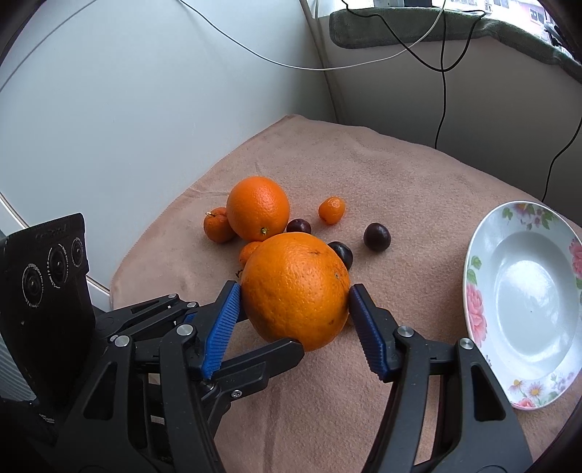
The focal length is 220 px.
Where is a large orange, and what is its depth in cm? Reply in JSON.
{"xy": [294, 281], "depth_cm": 10.4}
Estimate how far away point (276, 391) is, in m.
0.138
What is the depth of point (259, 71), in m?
0.324
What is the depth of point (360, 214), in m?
0.219
